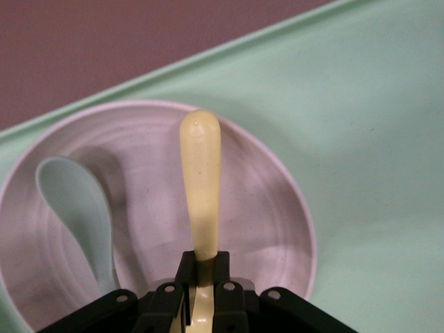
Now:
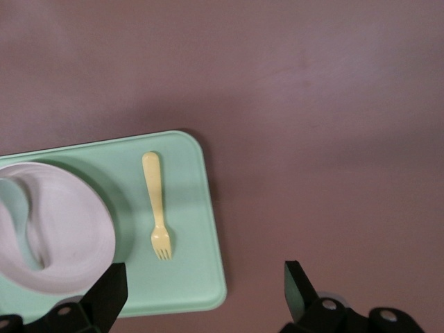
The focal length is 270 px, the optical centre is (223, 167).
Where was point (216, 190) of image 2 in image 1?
out of view
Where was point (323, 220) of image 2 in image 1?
out of view
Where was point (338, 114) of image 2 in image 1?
out of view
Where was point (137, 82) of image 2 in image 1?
out of view
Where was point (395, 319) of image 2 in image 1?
on the gripper
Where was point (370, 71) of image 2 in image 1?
out of view
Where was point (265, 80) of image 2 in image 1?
out of view
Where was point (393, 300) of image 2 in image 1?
out of view
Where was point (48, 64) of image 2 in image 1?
out of view
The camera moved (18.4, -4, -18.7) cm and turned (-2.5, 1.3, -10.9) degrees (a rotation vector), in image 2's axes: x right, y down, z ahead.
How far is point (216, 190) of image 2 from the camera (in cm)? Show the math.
Match in image 1: out of view, so can't triangulate
Depth ≈ 35.8 cm
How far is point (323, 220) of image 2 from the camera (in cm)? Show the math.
Match in image 1: out of view, so can't triangulate
Depth ≈ 36.0 cm
